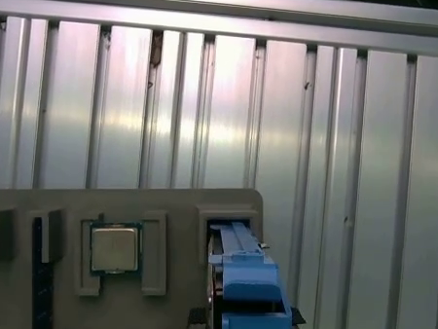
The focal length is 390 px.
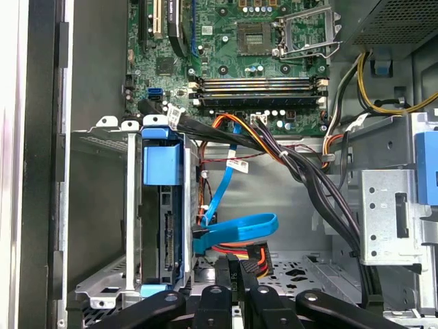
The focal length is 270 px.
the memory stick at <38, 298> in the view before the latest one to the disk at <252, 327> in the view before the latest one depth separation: 5.7 inches
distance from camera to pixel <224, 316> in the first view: 4.6 inches
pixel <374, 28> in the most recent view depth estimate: 10.4 inches
